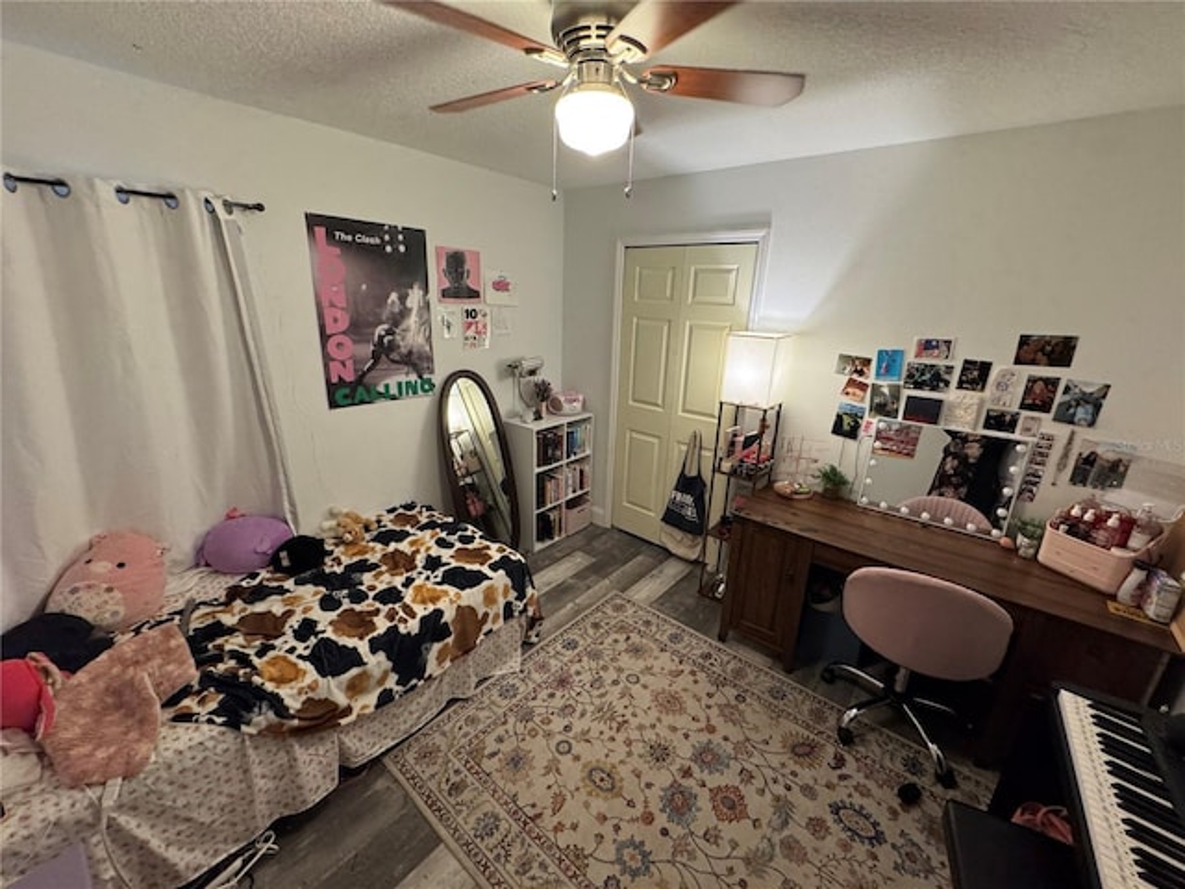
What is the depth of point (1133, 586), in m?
1.611
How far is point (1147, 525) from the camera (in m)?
1.654
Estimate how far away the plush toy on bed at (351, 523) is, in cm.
235.4
